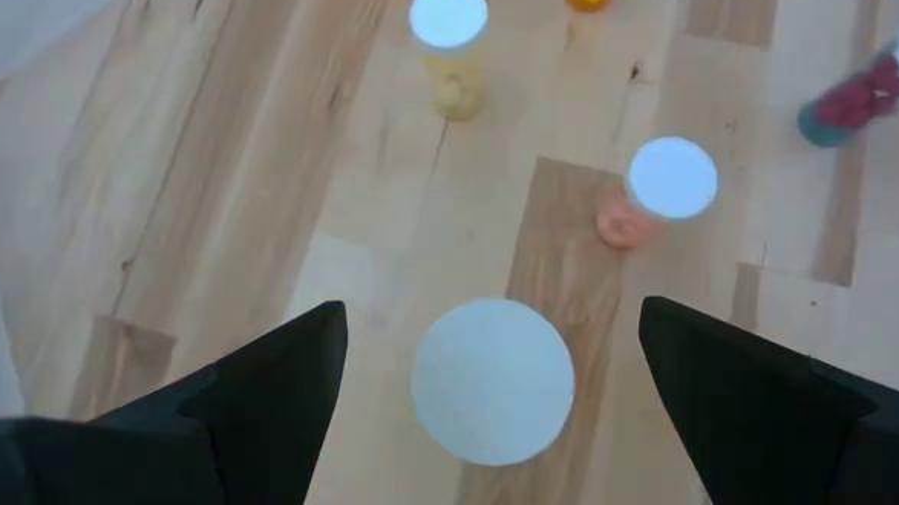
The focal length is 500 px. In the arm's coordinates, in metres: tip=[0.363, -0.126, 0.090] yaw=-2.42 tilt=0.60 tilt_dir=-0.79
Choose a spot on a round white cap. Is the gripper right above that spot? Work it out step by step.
Round white cap: pixel (493, 368)
Spot straight below the gripper: (486, 329)
Error right in the picture ≈ 0.001 m
Error up in the picture ≈ -0.011 m
Picture right, in the arm's axes = (cos(yaw), sin(yaw)) = (cos(-2.42), sin(-2.42)) = (-0.751, -0.661)
Picture up, in the arm's axes = (-sin(yaw), cos(yaw)) = (0.661, -0.751)
Move = error right × picture right + error up × picture up = 0.001 × (-0.751, -0.661) + (-0.011) × (0.661, -0.751) = (-0.008, 0.008) m
New position = tip + move = (0.363, -0.126) + (-0.008, 0.008) = (0.355, -0.118) m
Distance to move = √((-0.008)² + 0.008²) = 0.011 m
Lined up (within 0.02 m)? 0.011 < 0.02, so yes
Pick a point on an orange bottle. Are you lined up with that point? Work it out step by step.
Orange bottle: pixel (585, 0)
Spot straight below the gripper: (486, 329)
Error right in the picture ≈ 0.050 m
Error up in the picture ≈ 0.153 m
Picture right, in the arm's axes = (cos(yaw), sin(yaw)) = (cos(-2.42), sin(-2.42)) = (-0.751, -0.661)
Picture up, in the arm's axes = (-sin(yaw), cos(yaw)) = (0.661, -0.751)
Move = error right × picture right + error up × picture up = 0.050 × (-0.751, -0.661) + 0.153 × (0.661, -0.751) = (0.064, -0.148) m
New position = tip + move = (0.363, -0.126) + (0.064, -0.148) = (0.427, -0.274) m
Distance to move = √(0.064² + (-0.148)²) = 0.161 m
Lined up (within 0.02 m)? 0.161 ≥ 0.02, so no
